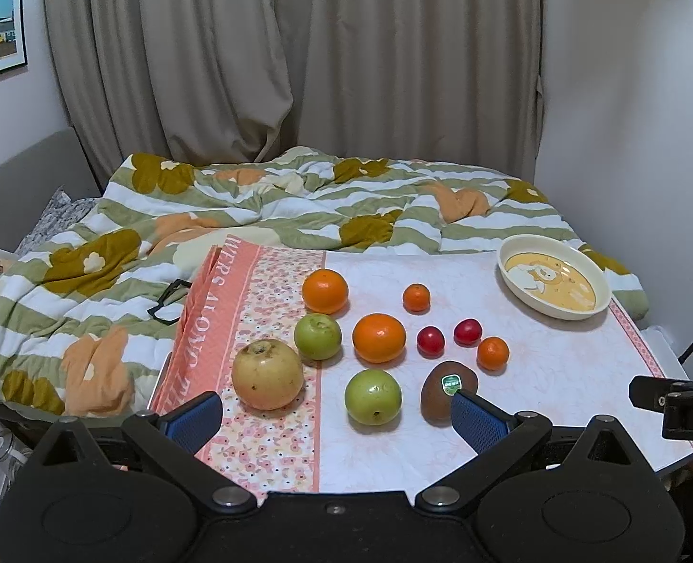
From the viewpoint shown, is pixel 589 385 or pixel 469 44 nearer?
pixel 589 385

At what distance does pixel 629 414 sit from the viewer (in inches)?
12.07

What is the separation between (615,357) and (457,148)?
1387mm

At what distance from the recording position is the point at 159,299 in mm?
777

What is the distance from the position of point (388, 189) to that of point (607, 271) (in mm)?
751

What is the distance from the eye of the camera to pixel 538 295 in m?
0.474

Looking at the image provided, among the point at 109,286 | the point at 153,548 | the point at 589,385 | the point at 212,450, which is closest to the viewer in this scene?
the point at 153,548

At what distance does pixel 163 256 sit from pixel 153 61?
3.115 ft

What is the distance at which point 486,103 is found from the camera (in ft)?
4.613

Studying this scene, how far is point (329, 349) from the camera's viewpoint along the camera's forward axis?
0.377 metres

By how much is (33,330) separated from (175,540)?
97.1cm

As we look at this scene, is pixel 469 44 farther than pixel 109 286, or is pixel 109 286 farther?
pixel 469 44

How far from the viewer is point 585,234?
1122mm

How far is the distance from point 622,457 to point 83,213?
1.490 m

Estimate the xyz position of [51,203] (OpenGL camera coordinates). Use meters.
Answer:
(-1.174, 0.347, -1.038)

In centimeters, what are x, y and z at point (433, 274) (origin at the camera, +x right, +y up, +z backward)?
(12.9, 1.1, -52.1)

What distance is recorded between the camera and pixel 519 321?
44.0cm

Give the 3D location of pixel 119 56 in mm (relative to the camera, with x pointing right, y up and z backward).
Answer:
(-966, 1013, -1080)

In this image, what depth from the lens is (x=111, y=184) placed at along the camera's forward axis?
1.005 m

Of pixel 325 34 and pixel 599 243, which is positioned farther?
pixel 325 34

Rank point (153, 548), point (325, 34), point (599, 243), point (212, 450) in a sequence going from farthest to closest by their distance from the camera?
point (325, 34) > point (599, 243) > point (212, 450) > point (153, 548)

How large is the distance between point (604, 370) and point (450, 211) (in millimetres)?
749

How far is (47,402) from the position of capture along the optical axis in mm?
593
